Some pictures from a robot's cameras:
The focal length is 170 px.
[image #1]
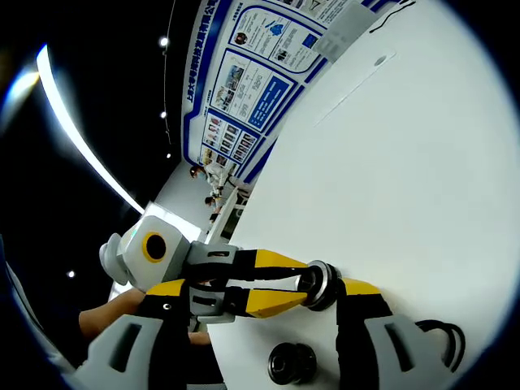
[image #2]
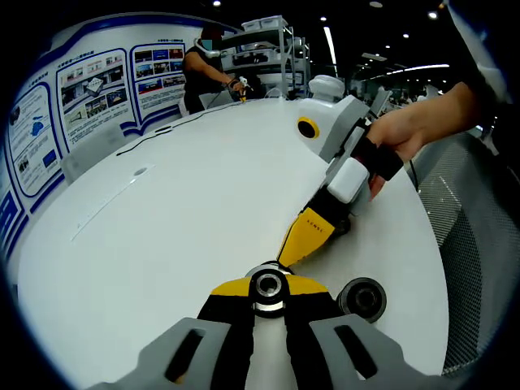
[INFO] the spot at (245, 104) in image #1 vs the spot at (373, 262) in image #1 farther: the spot at (245, 104) in image #1
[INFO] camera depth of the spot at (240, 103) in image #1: 2293 millimeters
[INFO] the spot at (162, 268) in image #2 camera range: 150 millimeters
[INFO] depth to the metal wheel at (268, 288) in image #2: 121 millimeters
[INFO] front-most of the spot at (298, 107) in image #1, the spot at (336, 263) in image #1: the spot at (336, 263) in image #1
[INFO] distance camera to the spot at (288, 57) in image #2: 2050 millimeters
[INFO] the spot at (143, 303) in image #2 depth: 114 millimeters
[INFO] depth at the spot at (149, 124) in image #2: 1747 millimeters
